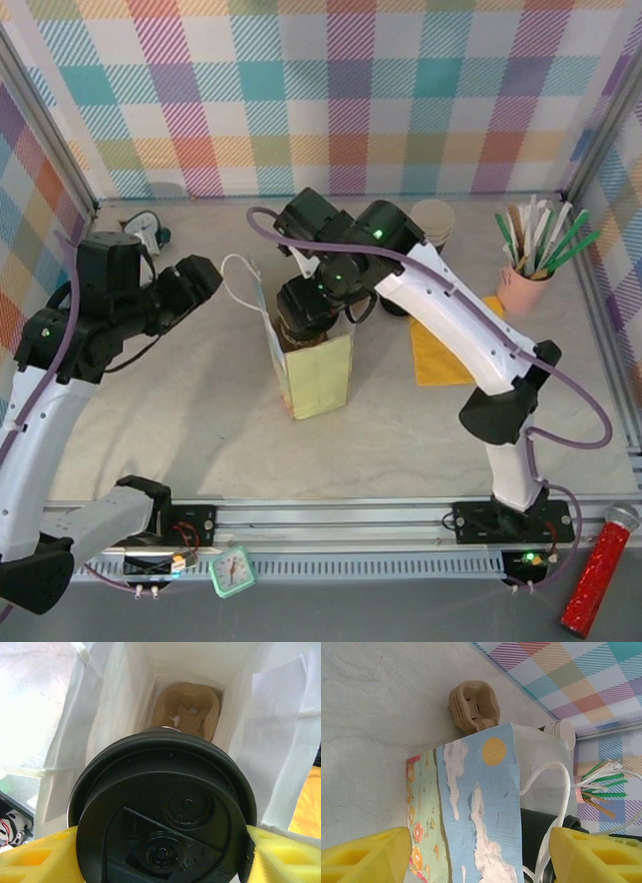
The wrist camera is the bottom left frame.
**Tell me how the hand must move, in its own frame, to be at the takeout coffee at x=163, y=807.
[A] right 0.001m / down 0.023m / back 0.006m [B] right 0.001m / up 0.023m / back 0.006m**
[B]

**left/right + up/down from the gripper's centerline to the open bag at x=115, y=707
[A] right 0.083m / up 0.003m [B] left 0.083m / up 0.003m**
[B]

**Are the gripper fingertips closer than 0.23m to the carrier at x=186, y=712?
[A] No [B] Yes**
[A]

